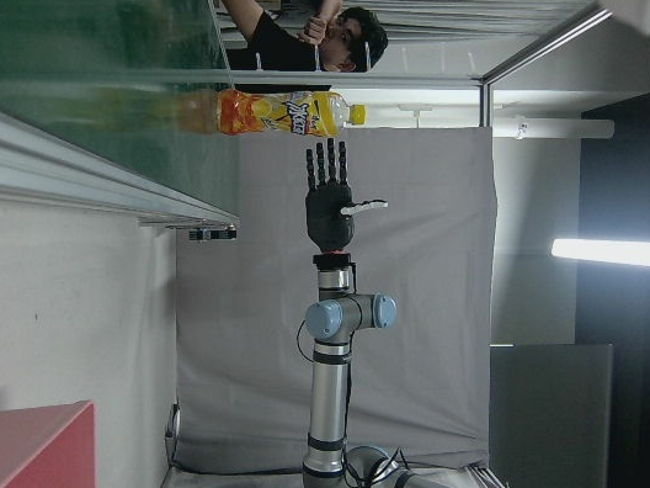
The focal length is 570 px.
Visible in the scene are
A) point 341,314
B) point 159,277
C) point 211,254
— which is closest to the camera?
point 341,314

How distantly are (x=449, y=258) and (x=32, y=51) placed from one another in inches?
62.96

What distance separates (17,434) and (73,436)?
0.312ft

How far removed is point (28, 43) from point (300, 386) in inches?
62.10

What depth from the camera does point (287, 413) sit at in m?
1.675

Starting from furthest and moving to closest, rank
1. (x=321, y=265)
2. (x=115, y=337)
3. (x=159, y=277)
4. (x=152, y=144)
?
(x=159, y=277)
(x=321, y=265)
(x=115, y=337)
(x=152, y=144)

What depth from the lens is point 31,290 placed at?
2.134 feet

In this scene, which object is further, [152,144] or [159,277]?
[159,277]

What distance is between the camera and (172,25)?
0.433m

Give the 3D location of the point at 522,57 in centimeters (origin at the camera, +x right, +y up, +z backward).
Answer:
(50.0, 47.3, -144.5)

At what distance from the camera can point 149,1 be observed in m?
0.347

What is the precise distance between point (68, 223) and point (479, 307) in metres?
1.264

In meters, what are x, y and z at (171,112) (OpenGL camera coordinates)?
(-0.120, 0.103, -0.441)

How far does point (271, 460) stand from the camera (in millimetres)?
1629

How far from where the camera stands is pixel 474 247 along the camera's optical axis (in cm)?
170.7

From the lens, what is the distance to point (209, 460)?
5.270ft

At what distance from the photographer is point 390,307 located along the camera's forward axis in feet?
4.184

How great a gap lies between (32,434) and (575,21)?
3.989 feet

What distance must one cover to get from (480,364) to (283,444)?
0.631 meters

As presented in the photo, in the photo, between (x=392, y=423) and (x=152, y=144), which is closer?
(x=152, y=144)

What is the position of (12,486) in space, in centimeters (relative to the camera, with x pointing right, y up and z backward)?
(-30.5, -23.7, -55.0)

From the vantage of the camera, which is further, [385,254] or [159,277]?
[385,254]

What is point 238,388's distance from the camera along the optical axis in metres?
1.662
